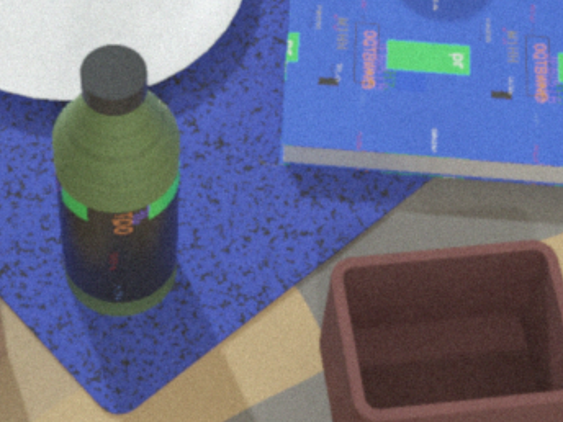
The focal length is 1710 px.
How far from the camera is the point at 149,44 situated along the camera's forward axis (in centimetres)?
96.3

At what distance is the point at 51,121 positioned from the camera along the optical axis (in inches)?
37.18

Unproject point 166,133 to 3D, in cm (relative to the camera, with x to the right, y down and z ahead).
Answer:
(-5.3, -3.6, 78.3)

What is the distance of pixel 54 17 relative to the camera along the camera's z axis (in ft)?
3.203

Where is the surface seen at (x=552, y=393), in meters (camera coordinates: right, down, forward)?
(0.126, 0.085, 0.802)

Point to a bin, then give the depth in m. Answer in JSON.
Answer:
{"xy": [450, 354], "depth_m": 0.886}

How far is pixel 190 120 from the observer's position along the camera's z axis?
95.1 centimetres

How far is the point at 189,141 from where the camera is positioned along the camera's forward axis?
3.095 feet

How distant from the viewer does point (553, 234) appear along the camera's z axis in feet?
3.052

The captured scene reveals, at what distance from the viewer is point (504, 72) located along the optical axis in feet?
3.134

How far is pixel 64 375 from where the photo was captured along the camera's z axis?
0.869 m
